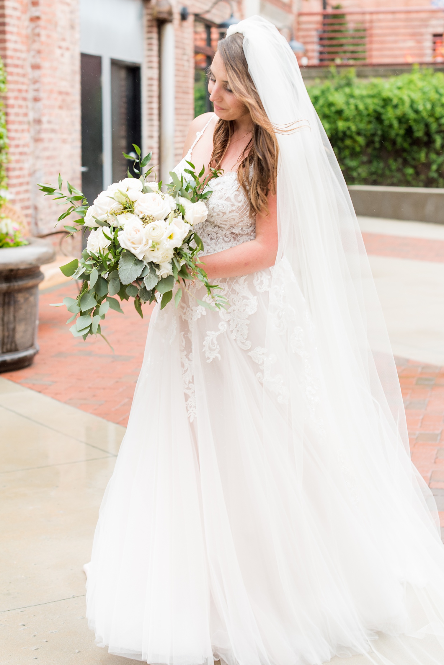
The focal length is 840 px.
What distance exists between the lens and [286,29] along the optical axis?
20.4 m

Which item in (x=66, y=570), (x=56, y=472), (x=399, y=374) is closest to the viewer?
(x=66, y=570)

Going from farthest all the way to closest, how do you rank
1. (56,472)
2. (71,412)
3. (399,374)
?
(399,374), (71,412), (56,472)

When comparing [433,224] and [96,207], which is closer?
[96,207]

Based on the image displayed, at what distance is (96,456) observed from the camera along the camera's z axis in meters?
4.46

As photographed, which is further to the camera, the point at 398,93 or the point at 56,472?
the point at 398,93

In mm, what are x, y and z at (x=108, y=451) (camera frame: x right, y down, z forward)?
(-615, 647, 4546)

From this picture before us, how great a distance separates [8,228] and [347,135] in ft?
41.1

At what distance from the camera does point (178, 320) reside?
2792mm

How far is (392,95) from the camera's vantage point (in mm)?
17027

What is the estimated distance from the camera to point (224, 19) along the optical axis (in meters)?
16.4

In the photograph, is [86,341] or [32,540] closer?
[32,540]

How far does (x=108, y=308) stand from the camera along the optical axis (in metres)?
2.49

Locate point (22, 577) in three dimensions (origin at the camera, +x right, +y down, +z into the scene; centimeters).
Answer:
(-76, 93, 319)

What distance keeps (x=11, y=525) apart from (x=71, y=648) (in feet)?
3.34

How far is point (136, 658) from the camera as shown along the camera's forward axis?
2.53m

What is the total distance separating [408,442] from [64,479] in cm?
185

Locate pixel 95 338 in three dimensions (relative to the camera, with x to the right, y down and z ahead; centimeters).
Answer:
(-106, 5, 700)

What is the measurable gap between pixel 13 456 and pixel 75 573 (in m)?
1.37

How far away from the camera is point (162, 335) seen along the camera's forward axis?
2814 mm

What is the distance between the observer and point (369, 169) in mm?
17762

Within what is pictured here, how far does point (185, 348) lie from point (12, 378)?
338 cm

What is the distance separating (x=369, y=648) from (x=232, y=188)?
1535 mm
